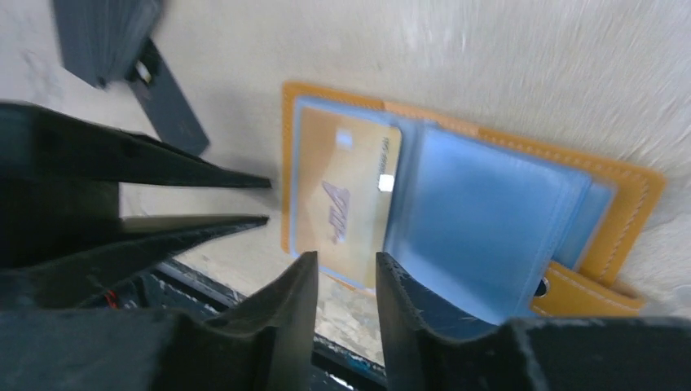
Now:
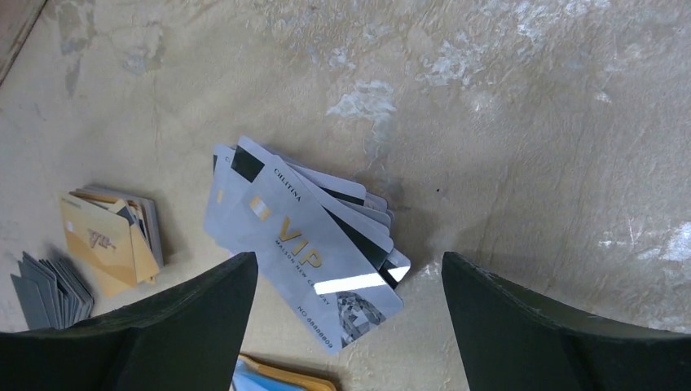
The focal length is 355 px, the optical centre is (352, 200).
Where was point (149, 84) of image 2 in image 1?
out of view
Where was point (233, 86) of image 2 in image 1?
out of view
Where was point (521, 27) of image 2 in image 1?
out of view
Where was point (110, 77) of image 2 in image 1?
out of view
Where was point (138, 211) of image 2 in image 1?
out of view
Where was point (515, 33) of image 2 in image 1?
out of view
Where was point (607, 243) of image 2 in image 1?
out of view
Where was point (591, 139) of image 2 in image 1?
out of view
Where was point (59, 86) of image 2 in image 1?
out of view
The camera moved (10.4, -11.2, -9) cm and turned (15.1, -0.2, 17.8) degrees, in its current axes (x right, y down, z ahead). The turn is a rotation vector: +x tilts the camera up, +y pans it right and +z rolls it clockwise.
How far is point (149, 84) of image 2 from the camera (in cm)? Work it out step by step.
Match in image 1: out of view, so can't triangulate
Depth by eye ≈ 21.6 cm
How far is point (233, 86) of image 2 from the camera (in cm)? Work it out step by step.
Match in image 1: out of view, so can't triangulate
Depth by eye ≈ 18.6 cm
